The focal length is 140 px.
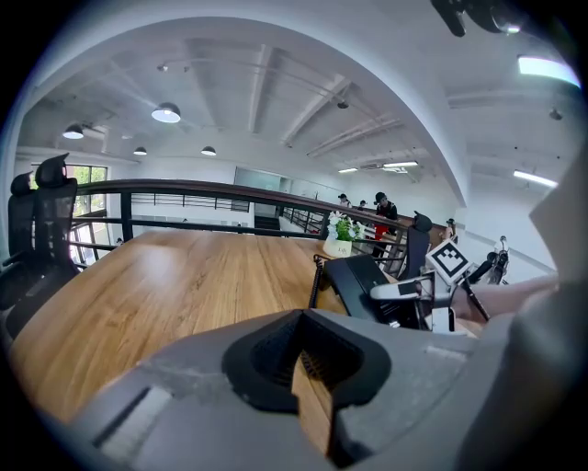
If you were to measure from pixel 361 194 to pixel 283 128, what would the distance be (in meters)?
3.737

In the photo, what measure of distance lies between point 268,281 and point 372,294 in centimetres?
24.0

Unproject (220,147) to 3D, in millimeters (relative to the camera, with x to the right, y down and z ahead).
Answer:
(-2787, -3371, 4225)

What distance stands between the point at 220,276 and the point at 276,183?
18.451 ft

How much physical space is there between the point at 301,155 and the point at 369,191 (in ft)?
9.952

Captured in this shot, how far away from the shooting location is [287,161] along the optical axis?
512.1cm

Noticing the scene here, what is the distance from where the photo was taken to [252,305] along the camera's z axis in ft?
0.817

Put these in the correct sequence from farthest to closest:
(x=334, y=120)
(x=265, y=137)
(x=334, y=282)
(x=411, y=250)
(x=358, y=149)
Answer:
(x=265, y=137) > (x=358, y=149) > (x=334, y=120) > (x=411, y=250) > (x=334, y=282)

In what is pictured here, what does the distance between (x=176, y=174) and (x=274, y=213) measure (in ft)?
13.166

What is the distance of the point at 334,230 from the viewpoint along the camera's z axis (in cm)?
54.5

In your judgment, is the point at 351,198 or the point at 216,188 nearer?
the point at 216,188

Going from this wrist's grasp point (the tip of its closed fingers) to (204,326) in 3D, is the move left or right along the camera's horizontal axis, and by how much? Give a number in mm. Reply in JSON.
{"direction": "left", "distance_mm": 153}

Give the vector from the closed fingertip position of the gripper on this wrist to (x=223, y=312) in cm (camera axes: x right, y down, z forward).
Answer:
(-13.6, 7.8, 10.5)

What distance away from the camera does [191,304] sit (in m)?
0.206

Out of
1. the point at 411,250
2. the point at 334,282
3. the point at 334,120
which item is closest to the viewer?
the point at 334,282

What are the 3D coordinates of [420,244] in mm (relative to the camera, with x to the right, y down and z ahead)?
(1172, 50, 1050)

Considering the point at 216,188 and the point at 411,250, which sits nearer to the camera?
the point at 216,188

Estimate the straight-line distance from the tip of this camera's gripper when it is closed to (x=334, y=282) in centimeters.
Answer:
17.8

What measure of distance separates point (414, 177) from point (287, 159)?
4609mm

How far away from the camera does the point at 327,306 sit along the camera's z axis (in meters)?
0.286

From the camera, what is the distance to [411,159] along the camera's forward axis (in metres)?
3.035

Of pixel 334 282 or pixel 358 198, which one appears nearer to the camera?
pixel 334 282

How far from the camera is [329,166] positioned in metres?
5.338

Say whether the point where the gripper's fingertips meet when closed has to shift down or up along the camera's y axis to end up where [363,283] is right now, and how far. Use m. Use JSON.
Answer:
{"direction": "down", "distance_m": 0.037}

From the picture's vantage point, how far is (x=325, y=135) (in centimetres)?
382.1

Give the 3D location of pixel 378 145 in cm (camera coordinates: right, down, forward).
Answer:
(240.4, -271.9, 326.3)

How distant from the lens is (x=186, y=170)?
13.116 ft
